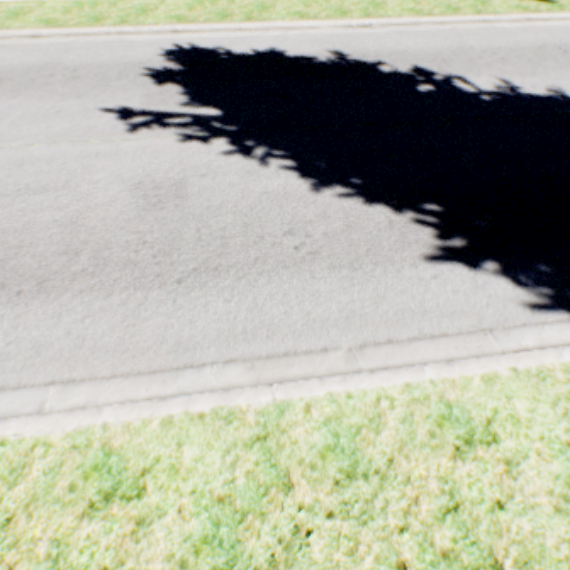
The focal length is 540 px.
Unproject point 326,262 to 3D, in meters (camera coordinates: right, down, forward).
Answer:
(0.45, -0.28, 5.91)

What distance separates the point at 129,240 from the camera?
6.08 meters

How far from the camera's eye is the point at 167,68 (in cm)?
936

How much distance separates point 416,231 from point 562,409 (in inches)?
97.0

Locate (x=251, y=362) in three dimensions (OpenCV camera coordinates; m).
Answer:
(-0.29, 0.65, 5.00)

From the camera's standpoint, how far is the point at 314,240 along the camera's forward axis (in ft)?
20.2

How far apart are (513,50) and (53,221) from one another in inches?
367

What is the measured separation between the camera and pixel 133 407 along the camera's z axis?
178 inches

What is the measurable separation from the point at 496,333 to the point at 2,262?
508cm

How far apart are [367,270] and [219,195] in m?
2.12

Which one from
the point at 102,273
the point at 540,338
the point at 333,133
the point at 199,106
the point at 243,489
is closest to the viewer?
the point at 243,489

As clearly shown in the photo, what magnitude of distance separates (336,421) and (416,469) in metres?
0.67

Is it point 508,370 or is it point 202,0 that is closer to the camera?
point 508,370

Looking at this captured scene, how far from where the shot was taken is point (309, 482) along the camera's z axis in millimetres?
4147

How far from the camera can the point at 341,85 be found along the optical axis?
29.6 ft

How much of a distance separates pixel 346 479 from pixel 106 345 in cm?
242

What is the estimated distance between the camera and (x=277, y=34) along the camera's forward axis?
10.7m

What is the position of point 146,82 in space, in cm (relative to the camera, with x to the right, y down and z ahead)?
(-238, -352, 894)

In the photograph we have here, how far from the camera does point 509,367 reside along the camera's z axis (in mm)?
4881

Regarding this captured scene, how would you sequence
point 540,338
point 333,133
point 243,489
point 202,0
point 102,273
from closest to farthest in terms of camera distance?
point 243,489
point 540,338
point 102,273
point 333,133
point 202,0

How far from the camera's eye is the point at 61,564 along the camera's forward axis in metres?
3.75

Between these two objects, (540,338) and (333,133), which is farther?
(333,133)

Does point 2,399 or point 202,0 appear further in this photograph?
point 202,0
